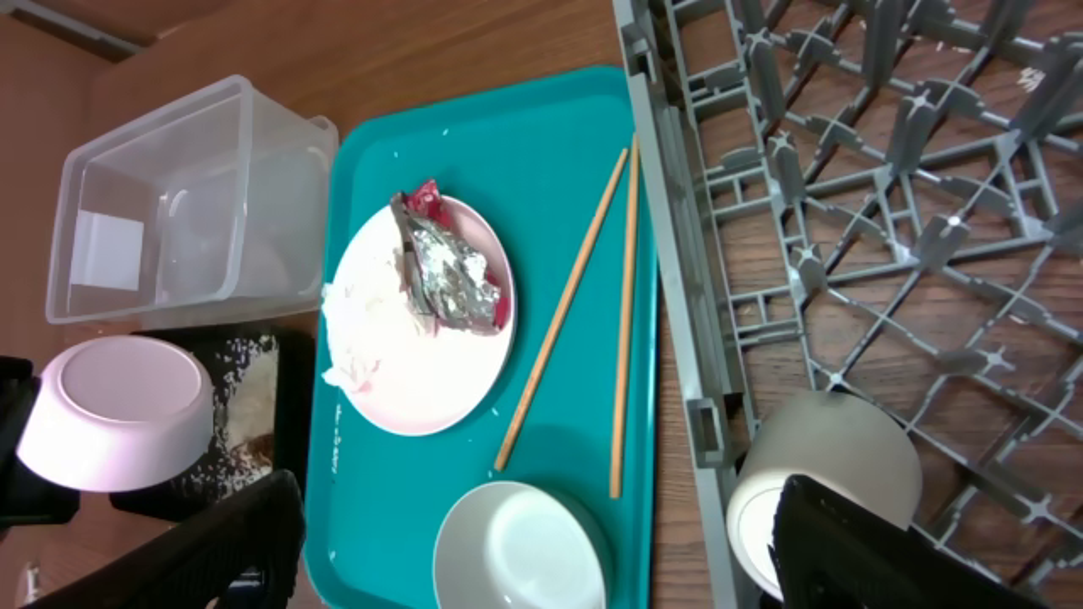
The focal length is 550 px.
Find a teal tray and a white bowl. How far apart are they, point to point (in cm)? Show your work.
Teal tray: pixel (516, 146), depth: about 41.7 cm
White bowl: pixel (516, 559), depth: about 37.2 cm
Offset in the image plane: about 29.3 cm
Depth offset = 41.7 - 37.2 = 4.5 cm
Total distance = sqrt(offset in the image plane^2 + depth offset^2) = sqrt(29.3^2 + 4.5^2) = 29.6 cm
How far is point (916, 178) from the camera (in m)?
0.281
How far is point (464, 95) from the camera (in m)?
0.455
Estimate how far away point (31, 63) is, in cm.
76.0
